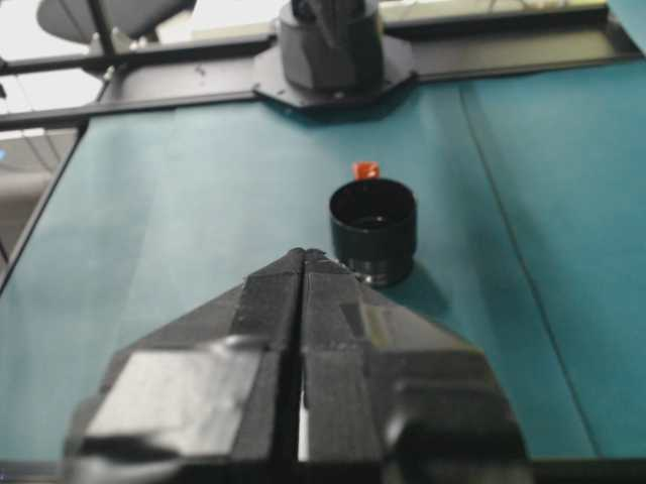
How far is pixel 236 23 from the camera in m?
1.15

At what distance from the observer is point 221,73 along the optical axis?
906 mm

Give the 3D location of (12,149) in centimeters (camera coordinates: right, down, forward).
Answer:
(-43.8, -16.6, 84.7)

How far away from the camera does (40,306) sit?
21.61 inches

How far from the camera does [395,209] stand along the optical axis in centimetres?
54.4

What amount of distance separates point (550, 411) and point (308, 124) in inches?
18.51

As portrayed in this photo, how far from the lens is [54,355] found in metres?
0.50

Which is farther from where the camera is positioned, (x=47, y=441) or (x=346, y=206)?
(x=346, y=206)

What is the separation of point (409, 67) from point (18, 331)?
1.850 feet

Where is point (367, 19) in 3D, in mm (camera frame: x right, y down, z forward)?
(38, -297, 740)

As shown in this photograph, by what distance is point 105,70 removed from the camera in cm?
97.1

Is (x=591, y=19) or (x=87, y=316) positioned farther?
(x=591, y=19)

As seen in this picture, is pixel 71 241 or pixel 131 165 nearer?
pixel 71 241

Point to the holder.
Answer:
[372, 229]

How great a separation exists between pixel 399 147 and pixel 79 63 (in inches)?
22.64

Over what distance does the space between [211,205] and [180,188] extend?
56mm

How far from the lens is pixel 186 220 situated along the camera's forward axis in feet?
2.06

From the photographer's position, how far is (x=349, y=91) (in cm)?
78.0
